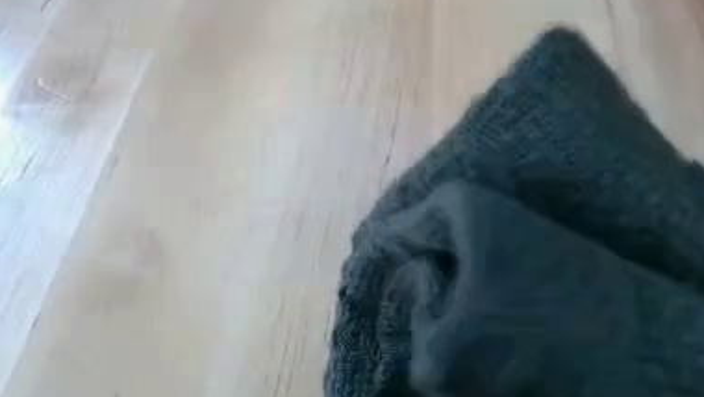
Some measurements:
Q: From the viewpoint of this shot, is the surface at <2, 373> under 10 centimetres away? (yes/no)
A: No
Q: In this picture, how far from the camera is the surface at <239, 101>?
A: Around 16.7 centimetres.
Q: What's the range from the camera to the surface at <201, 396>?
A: Its depth is about 11.5 centimetres.
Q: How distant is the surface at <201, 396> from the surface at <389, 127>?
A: It's about 7.4 centimetres.
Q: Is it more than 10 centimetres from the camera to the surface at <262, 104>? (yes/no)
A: Yes
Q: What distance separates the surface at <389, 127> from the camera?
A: 14.9 centimetres.
